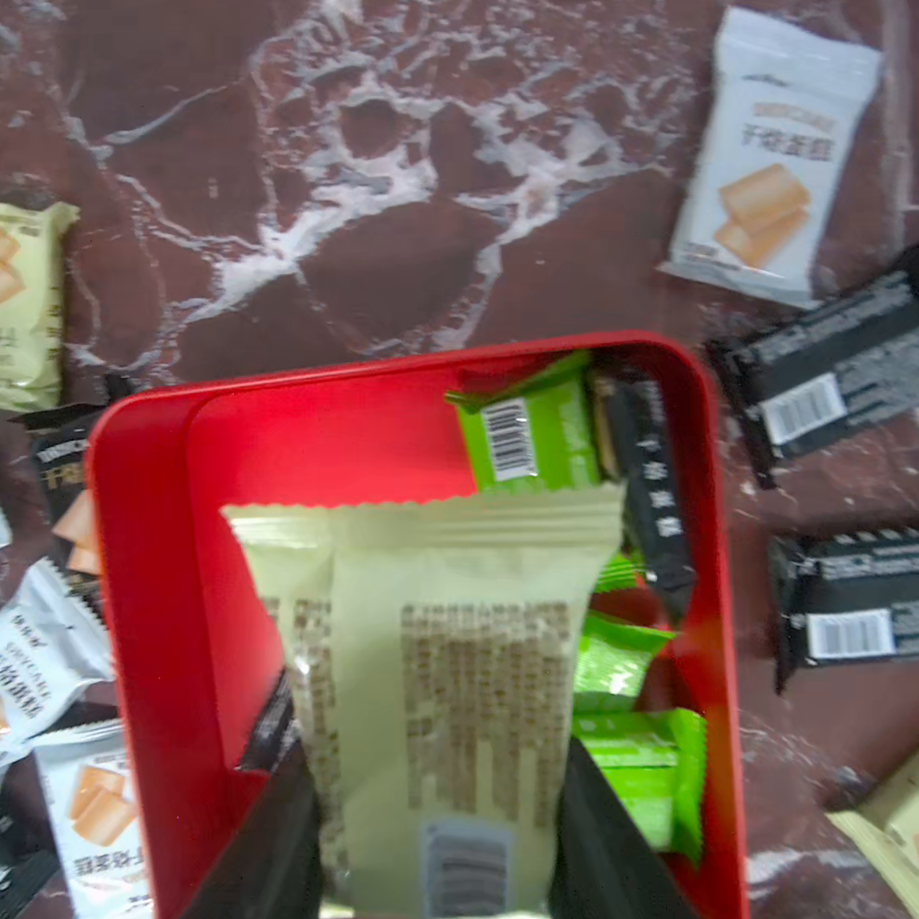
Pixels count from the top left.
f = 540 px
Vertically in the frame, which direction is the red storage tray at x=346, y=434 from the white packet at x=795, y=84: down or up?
down
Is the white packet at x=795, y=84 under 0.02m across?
Nope
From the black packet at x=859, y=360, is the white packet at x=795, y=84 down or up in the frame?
up
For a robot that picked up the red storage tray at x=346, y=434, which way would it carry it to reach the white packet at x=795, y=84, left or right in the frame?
right
